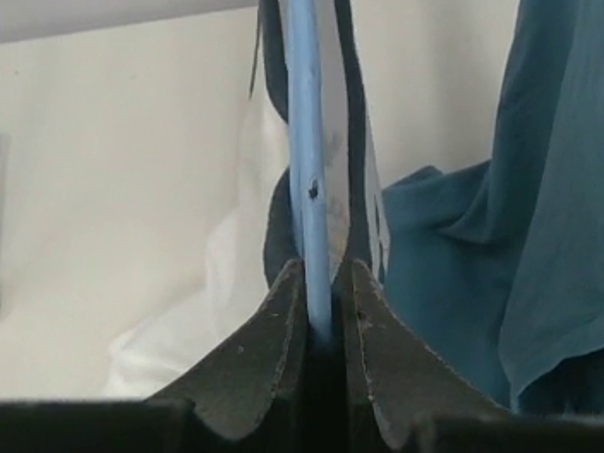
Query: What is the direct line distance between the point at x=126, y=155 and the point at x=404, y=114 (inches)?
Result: I'd say 11.2 inches.
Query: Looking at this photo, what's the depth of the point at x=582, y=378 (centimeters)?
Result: Somewhere near 32.7 centimeters.
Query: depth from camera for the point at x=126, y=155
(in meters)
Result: 0.692 meters.
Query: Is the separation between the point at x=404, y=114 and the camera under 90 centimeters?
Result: yep
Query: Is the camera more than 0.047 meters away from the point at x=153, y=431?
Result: nope
